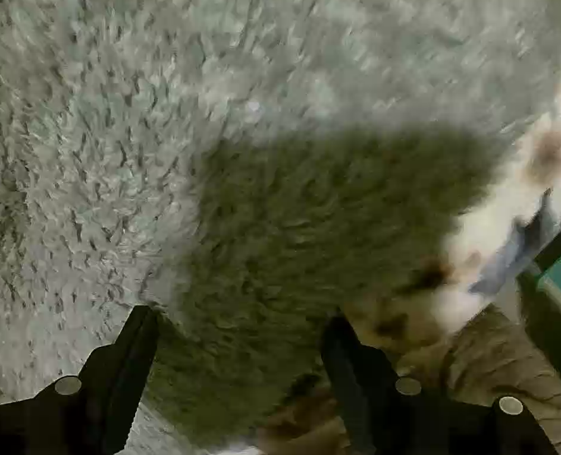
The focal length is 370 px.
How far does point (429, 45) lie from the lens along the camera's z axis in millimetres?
92

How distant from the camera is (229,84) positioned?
97 mm

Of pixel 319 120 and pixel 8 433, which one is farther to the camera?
pixel 319 120

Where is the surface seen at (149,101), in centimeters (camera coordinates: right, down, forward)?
(-3.8, -3.7, 9.8)

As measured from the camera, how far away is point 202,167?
0.105 meters

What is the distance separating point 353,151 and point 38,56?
0.108 meters

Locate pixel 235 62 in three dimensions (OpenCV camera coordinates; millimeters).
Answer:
(-12, -47, 95)

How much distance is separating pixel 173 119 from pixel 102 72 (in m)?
0.028

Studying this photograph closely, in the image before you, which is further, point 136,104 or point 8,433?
point 136,104

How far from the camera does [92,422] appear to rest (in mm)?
57

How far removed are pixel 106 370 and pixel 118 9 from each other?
10.3 centimetres

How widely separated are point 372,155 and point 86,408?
9.7 cm

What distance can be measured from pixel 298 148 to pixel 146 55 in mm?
53

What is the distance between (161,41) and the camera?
93mm

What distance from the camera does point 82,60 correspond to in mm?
93

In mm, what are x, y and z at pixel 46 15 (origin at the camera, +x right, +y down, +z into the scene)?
(-76, -72, 88)

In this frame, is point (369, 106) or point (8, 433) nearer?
point (8, 433)

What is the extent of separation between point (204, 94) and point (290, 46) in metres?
0.028

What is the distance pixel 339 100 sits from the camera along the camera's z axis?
0.098 m

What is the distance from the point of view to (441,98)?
9.6cm

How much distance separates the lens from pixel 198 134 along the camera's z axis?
0.102m
